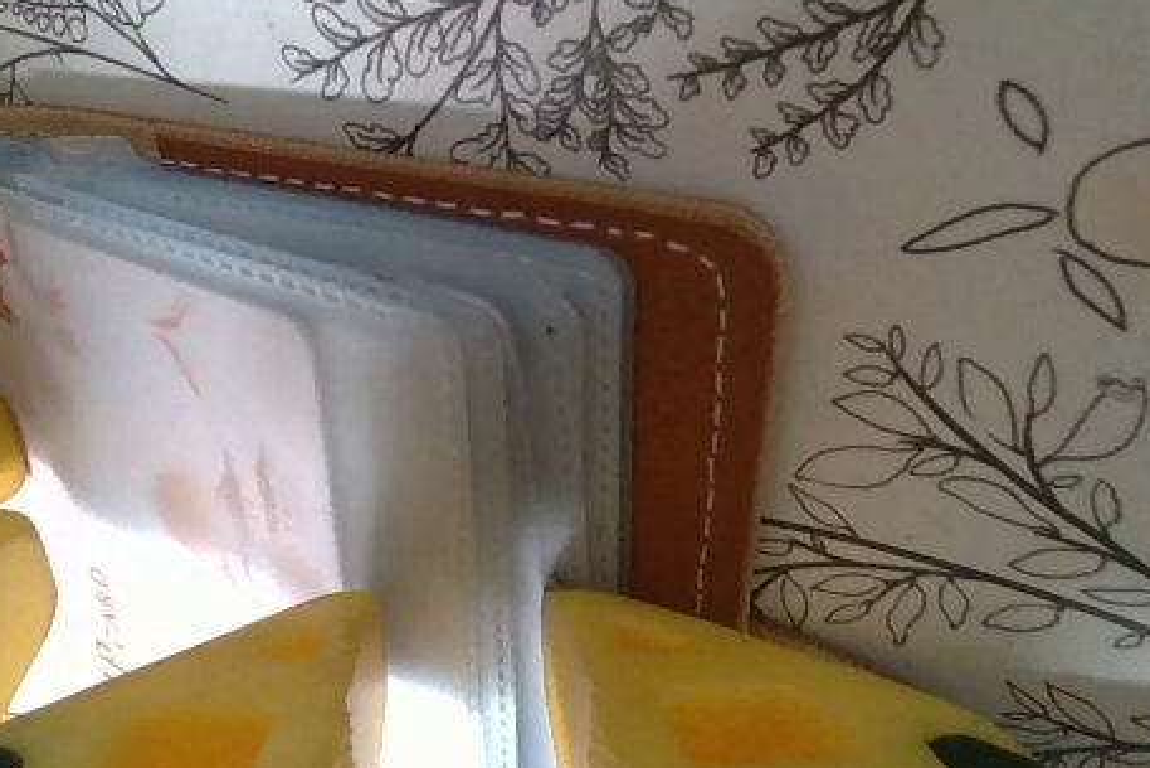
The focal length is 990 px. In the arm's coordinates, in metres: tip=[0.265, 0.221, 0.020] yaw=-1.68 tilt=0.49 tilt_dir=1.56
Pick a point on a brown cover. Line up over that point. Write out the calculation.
Brown cover: at (693, 384)
Where the gripper would land: (472, 633)
Gap right in the picture ~ 0.017 m
Gap up in the picture ~ 0.028 m
Picture right, in the arm's axes = (cos(yaw), sin(yaw)) = (cos(-1.68), sin(-1.68)) = (-0.109, -0.994)
Picture up, in the arm's axes = (-sin(yaw), cos(yaw)) = (0.994, -0.109)
Move = gap right * picture right + gap up * picture up = 0.017 * (-0.109, -0.994) + 0.028 * (0.994, -0.109) = (0.026, -0.020) m
New position = tip + move = (0.265, 0.221) + (0.026, -0.020) = (0.291, 0.201) m
Distance to move = sqrt(0.026**2 + (-0.020)**2) = 0.033 m
Lined up before the move (within 0.02 m)? 0.033 >= 0.02, so no
